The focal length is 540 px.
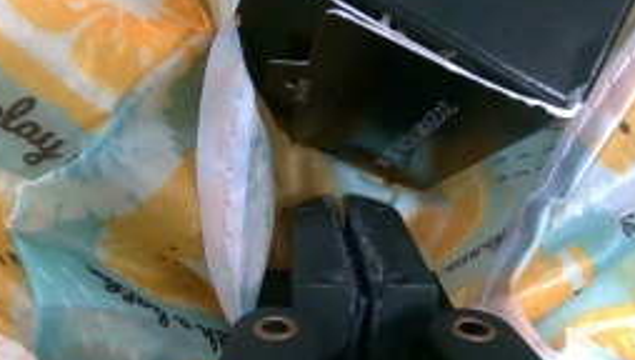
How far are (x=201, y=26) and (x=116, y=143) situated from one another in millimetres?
23

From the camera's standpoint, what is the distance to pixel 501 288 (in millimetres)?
94

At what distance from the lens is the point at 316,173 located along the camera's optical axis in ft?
0.325

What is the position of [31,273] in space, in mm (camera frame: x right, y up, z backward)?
(-45, -15, -82)

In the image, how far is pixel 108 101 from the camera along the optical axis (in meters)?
0.091

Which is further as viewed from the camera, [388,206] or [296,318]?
[388,206]

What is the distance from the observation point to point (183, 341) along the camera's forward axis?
0.286 ft

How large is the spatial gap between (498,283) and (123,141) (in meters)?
0.067

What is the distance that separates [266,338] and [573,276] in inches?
2.33

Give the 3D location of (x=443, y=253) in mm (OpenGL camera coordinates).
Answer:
(23, -14, -100)

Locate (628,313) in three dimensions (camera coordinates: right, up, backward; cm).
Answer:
(5.6, -2.4, -9.9)

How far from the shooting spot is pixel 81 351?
83 millimetres

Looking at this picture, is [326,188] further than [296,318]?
Yes

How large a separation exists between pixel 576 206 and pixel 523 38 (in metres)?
0.037

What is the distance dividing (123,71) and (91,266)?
0.106 feet

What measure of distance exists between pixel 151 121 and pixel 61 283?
0.030m

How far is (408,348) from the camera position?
0.249ft

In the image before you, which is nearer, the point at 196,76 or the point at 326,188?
the point at 196,76

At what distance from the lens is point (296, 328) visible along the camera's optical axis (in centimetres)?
6.8

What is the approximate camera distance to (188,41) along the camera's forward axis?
8.2 cm

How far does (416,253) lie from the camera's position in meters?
0.082
